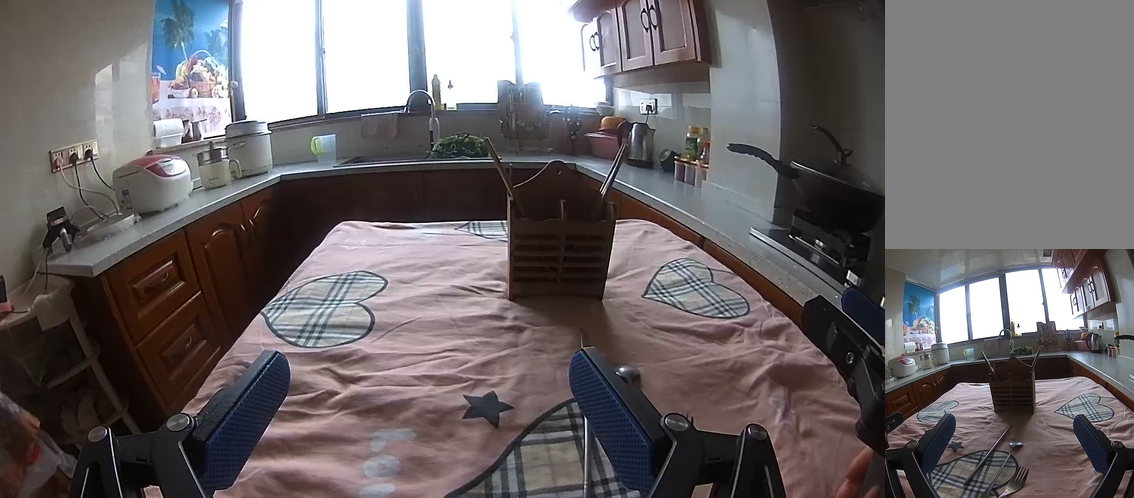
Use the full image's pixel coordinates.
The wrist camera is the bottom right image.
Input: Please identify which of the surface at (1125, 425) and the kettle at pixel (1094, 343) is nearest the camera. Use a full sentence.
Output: Of the surface at (1125, 425) and the kettle at pixel (1094, 343), the one in front from the camera's view is the surface at (1125, 425).
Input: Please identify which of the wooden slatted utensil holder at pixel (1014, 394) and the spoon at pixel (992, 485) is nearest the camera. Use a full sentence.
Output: Of the wooden slatted utensil holder at pixel (1014, 394) and the spoon at pixel (992, 485), the one in front from the camera's view is the spoon.
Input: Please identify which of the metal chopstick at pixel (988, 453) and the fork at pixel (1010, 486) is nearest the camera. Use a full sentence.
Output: Of the metal chopstick at pixel (988, 453) and the fork at pixel (1010, 486), the one in front from the camera's view is the fork.
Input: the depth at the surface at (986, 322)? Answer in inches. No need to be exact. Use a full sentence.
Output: From where the picture was taken, the surface at (986, 322) is about 90in away.
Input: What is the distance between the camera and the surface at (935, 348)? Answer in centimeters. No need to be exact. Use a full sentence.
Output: Seen from the camera, the surface at (935, 348) lies at a depth of 174cm.
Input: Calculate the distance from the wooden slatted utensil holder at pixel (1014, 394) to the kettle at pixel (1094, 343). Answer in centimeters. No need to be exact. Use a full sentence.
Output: Going straight from the wooden slatted utensil holder at pixel (1014, 394) to the kettle at pixel (1094, 343) covers 137cm.
